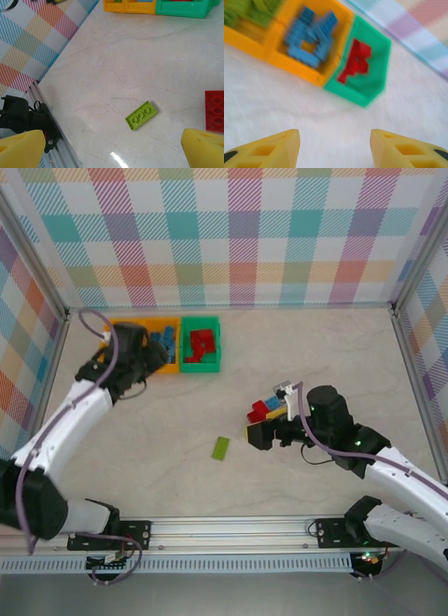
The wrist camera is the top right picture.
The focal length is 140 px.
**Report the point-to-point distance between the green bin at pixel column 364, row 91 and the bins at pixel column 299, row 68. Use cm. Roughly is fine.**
17 cm

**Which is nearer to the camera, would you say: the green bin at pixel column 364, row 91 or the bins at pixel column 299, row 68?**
the bins

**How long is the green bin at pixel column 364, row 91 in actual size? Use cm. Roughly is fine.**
18 cm

